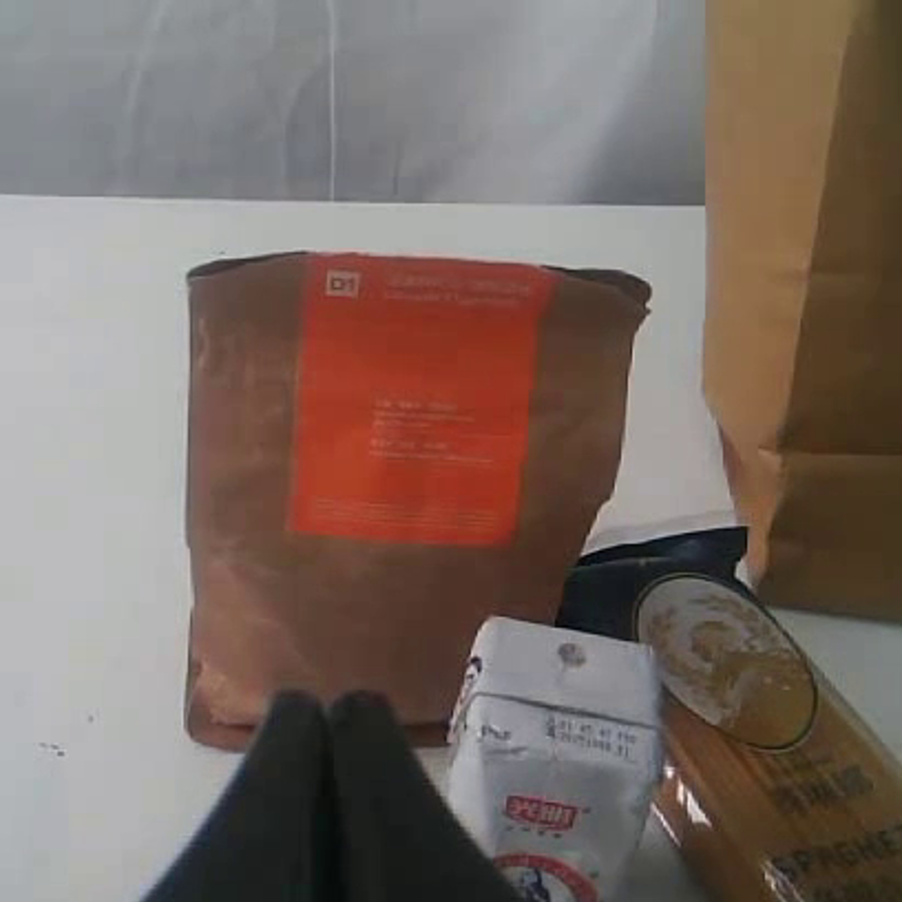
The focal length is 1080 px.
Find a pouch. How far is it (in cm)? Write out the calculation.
Pixel: (405, 487)
Opposite edges: (189, 498), (598, 506)
Size in the image = sqrt((598 - 189)^2 + (506 - 498)^2) = 409 px
Actual size: about 11.8 cm
Distance from the camera = focal length * actual size / size in the image = 1080 * 11.8 / 409 = 31.2 cm
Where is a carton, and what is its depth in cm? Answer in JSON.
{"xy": [553, 774], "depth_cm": 25.2}
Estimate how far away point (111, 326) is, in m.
0.59
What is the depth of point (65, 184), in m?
0.78
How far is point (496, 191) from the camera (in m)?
0.78
